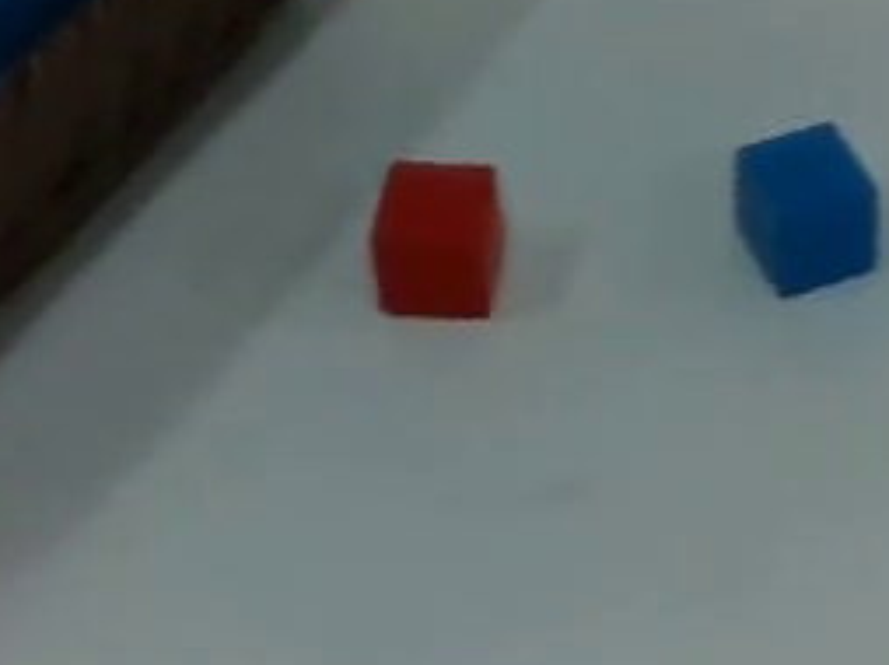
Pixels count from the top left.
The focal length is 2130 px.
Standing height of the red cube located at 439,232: 0.028 m
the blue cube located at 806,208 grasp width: 0.037 m
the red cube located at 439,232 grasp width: 0.035 m
